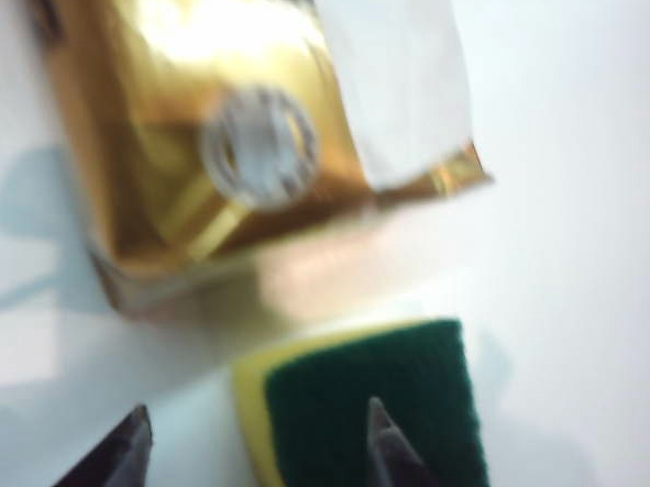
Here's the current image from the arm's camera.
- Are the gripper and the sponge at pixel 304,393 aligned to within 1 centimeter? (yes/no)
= no
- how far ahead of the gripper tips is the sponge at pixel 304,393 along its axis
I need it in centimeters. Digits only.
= 2.7
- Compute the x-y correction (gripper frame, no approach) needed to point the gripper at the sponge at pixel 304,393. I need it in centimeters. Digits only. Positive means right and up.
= 0.8, -2.1
